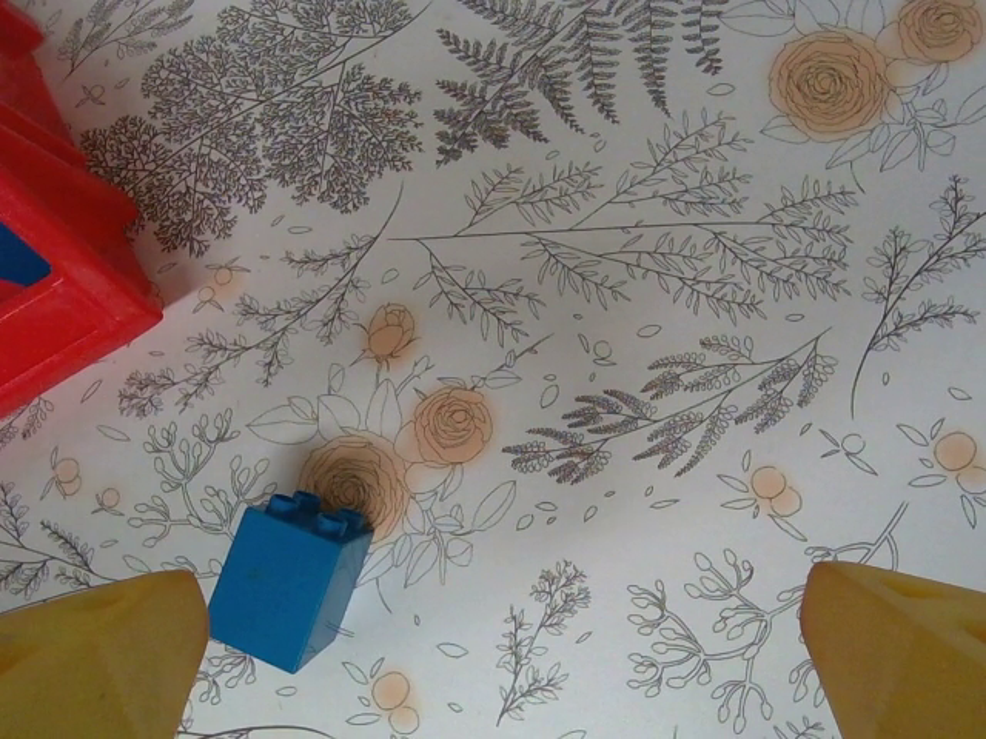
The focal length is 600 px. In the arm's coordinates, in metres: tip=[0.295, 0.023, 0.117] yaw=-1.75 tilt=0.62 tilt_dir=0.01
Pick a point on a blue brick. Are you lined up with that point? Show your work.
Blue brick: at (296, 558)
Going straight down, the gripper lands at: (544, 532)
Gap right in the image: about -0.069 m
Gap up in the image: about -0.004 m
Image right, in the arm's axes = (cos(yaw), sin(yaw)) = (cos(-1.75), sin(-1.75)) = (-0.178, -0.984)
Image up, in the arm's axes = (-sin(yaw), cos(yaw)) = (0.984, -0.178)
Move = gap right * image right + gap up * image up = -0.069 * (-0.178, -0.984) + (-0.004) * (0.984, -0.178) = (0.008, 0.069) m
Target = tip + move = (0.295, 0.023) + (0.008, 0.069) = (0.303, 0.092) m
Length of the move = sqrt(0.008^2 + 0.069^2) = 0.069 m
Lined up (within 0.02 m)? 0.069 >= 0.02, so no
